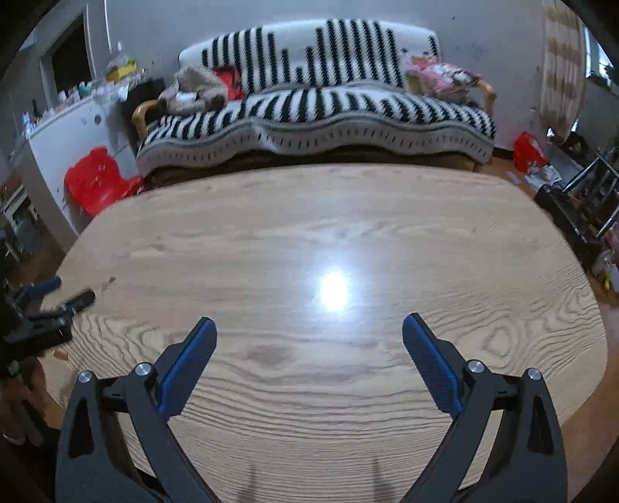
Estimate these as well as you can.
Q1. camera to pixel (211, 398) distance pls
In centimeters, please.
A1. approximately 19.0 centimeters

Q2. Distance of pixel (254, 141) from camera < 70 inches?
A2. yes

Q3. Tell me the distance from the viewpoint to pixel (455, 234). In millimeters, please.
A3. approximately 311 millimeters

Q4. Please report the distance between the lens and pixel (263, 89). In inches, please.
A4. approximately 41.9 inches

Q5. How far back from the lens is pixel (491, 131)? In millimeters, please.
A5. approximately 710 millimeters

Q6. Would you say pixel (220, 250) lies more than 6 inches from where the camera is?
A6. yes

